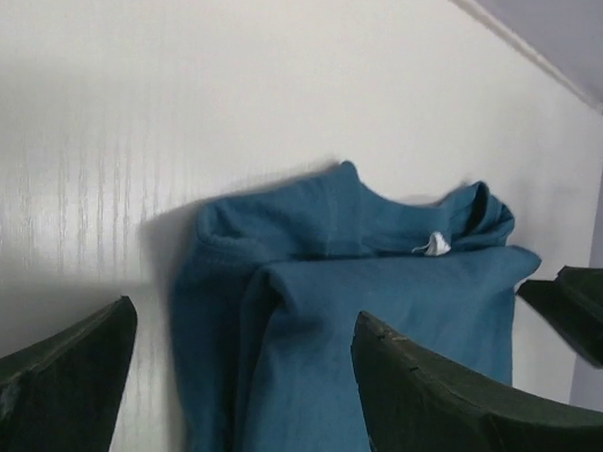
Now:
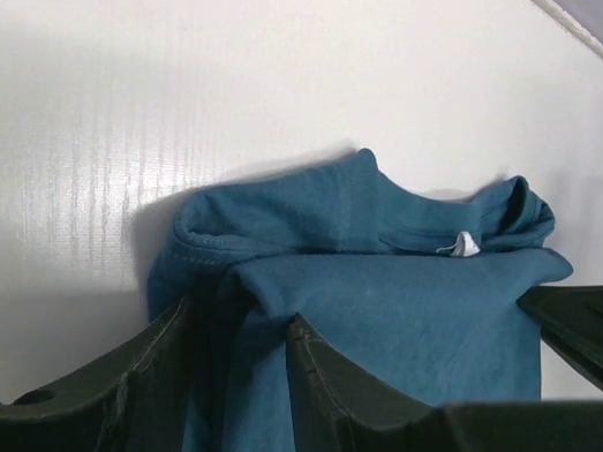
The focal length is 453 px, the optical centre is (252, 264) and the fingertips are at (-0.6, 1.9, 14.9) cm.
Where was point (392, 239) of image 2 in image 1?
[373, 241]
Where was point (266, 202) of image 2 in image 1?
[265, 211]
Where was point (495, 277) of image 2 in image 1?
[467, 273]
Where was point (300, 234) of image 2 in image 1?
[294, 239]
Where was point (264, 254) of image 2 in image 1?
[274, 257]
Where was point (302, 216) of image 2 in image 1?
[296, 222]
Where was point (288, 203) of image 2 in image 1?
[284, 211]
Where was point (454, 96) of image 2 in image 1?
[422, 111]
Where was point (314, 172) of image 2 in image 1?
[304, 183]
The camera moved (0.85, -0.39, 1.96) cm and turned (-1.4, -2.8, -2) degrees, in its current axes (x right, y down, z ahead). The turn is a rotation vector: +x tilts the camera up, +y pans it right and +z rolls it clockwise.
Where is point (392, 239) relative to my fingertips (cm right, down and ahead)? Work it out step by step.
Match in image 1: (373, 241)
Lens distortion: small
Without the rotation = (373, 241) rotated by (1.4, 2.8, 2) degrees = (398, 234)
Shift in x = 398 − 392 = 6 px, too small to triangulate
Estimated depth ≈ 20.2 cm
Right of the camera = (x − centre x) × depth ÷ focal length = (392 − 252) × 20.2 ÷ 453 = 6.2 cm
Down from the camera = (y − centre y) × depth ÷ focal length = (239 − 264) × 20.2 ÷ 453 = -1.1 cm
Offset = (right, down, depth) − fingertips = (6.2, -1.1, 20.2) − (-0.6, 1.9, 14.9) = (6.8, -3.0, 5.3) cm
Would closing now pinch that exact spot? no
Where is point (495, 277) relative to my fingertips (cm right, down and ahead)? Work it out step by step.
Match in image 1: (467, 273)
Lens distortion: small
Without the rotation = (467, 273) rotated by (1.4, 2.8, 2) degrees = (494, 270)
Shift in y = 270 − 277 = -7 px, too small to triangulate
Estimated depth ≈ 22.2 cm
Right of the camera = (x − centre x) × depth ÷ focal length = (495 − 252) × 22.2 ÷ 453 = 11.9 cm
Down from the camera = (y − centre y) × depth ÷ focal length = (277 − 264) × 22.2 ÷ 453 = 0.6 cm
Offset = (right, down, depth) − fingertips = (11.9, 0.6, 22.2) − (-0.6, 1.9, 14.9) = (12.5, -1.3, 7.3) cm
Would closing now pinch that exact spot? no
